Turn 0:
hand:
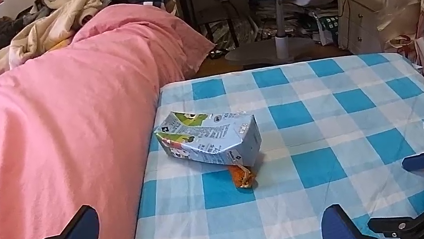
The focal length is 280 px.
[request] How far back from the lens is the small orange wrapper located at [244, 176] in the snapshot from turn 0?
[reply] 302 mm
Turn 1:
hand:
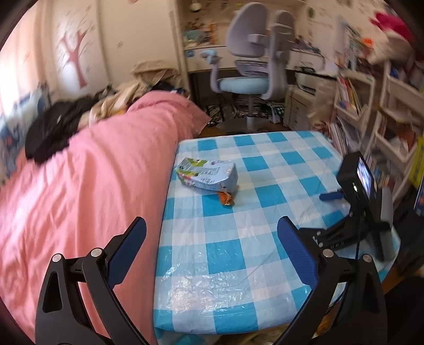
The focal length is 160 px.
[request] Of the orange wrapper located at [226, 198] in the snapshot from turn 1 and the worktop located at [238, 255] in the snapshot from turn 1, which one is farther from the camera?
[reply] The orange wrapper
